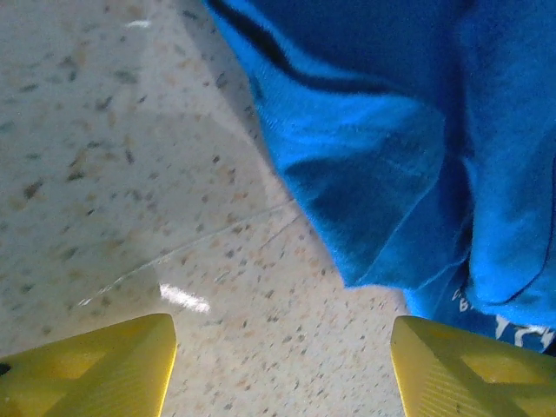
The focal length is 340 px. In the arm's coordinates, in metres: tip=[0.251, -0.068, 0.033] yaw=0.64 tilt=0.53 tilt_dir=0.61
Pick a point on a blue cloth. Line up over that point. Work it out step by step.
Blue cloth: pixel (406, 110)
Spot straight below the gripper: (245, 282)
Offset right in the picture: about 0.043 m
Offset up in the picture: about 0.054 m
Picture right, in the arm's axes = (cos(yaw), sin(yaw)) = (cos(0.64), sin(0.64)) = (0.802, 0.597)
Picture up, in the arm's axes = (-sin(yaw), cos(yaw)) = (-0.597, 0.802)
Move = offset right * picture right + offset up * picture up = 0.043 * (0.802, 0.597) + 0.054 * (-0.597, 0.802) = (0.002, 0.069) m
Goal = tip + move = (0.251, -0.068) + (0.002, 0.069) = (0.253, 0.001) m
Distance to move = sqrt(0.002^2 + 0.069^2) = 0.069 m
Lined up to begin with (within 0.02 m)? 0.069 >= 0.02, so no
